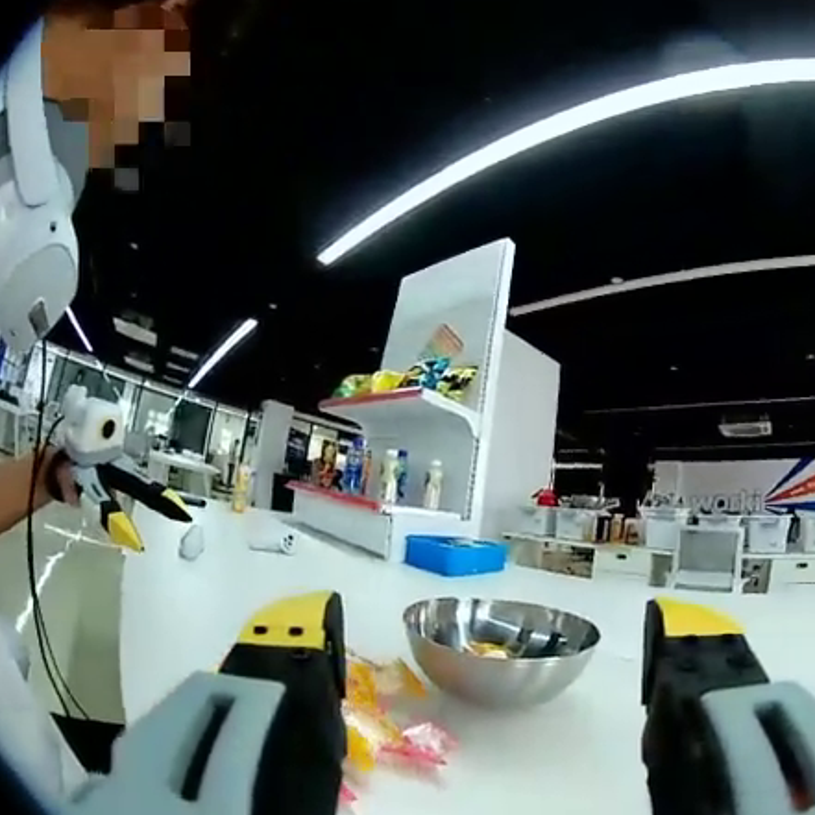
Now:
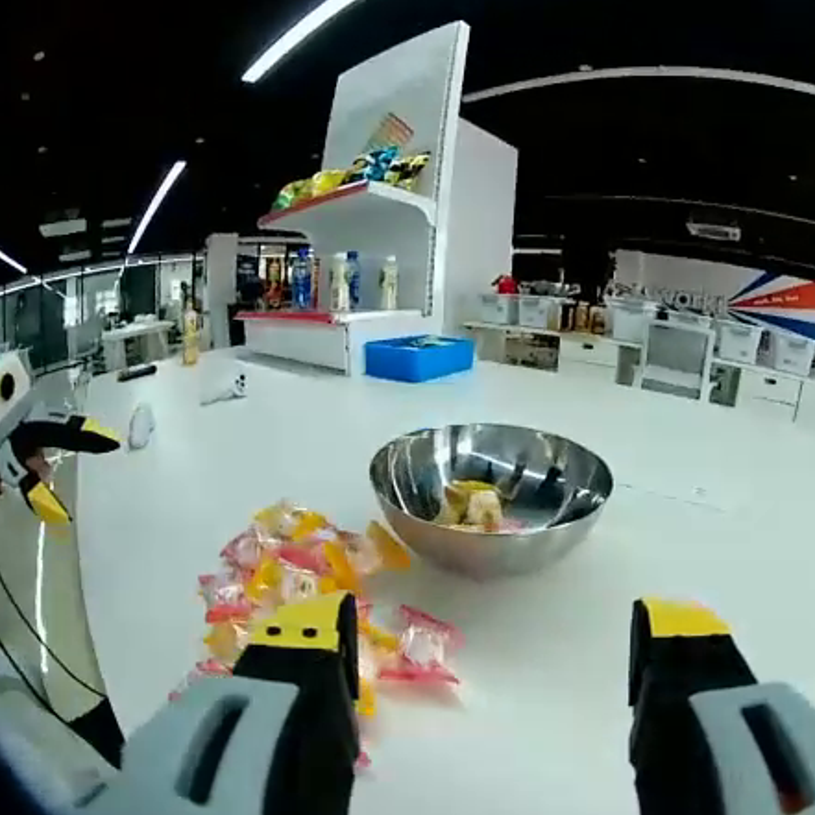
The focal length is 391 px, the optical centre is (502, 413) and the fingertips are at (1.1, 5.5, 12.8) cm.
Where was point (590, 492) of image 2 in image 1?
[584, 647]
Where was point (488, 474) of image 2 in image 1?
[501, 638]
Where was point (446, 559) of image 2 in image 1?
[455, 682]
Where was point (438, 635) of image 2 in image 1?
[437, 731]
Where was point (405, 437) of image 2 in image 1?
[434, 600]
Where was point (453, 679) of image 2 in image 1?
[446, 763]
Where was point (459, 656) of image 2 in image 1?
[457, 757]
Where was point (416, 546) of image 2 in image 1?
[433, 672]
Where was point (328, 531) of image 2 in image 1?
[357, 658]
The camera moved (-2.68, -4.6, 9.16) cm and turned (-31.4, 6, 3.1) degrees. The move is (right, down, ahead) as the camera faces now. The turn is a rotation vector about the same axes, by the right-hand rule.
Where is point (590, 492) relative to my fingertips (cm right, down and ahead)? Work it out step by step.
Match in image 1: (584, 647)
Lens distortion: too large to triangulate
Depth ≈ 32.6 cm
Right of the camera ≈ 7.6 cm
Down from the camera ≈ 6.8 cm
From the fingertips = (right, down, depth) - fingertips = (7.6, 6.8, 32.6) - (1.1, 5.5, 12.8) = (6.5, 1.3, 19.8) cm
Between the fingers? no
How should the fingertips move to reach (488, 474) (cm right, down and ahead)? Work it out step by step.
Match in image 1: (501, 638)
Lens distortion: too large to triangulate
Depth ≈ 38.5 cm
Right of the camera = (x - centre x) * depth / focal length = (488 - 502) * 38.5 / 391 = -1.4 cm
Down from the camera = (y - centre y) * depth / focal length = (474 - 413) * 38.5 / 391 = 6.0 cm
From the fingertips = (right, down, depth) - fingertips = (-1.4, 6.0, 38.5) - (1.1, 5.5, 12.8) = (-2.5, 0.5, 25.7) cm
Between the fingers? no
